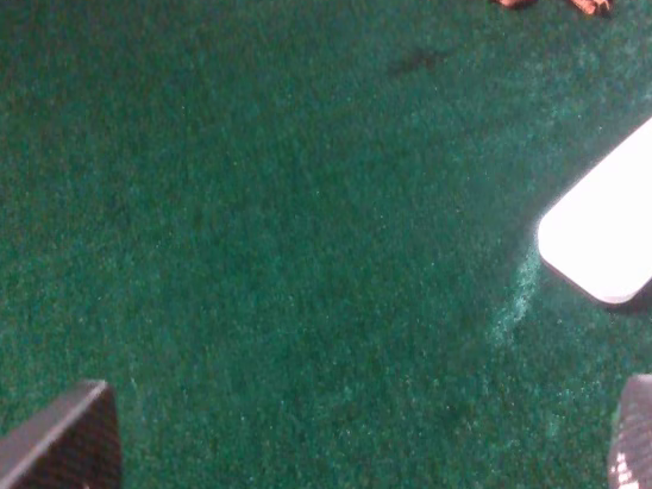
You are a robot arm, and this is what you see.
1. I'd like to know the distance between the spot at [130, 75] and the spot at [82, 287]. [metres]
Roughly 0.17 metres
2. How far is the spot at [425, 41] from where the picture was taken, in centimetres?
Roughly 51 centimetres
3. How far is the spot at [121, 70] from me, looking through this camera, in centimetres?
Roughly 53 centimetres
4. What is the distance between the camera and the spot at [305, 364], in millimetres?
Roughly 393 millimetres
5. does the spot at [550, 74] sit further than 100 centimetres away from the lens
Nope
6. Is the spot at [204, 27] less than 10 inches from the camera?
Nope
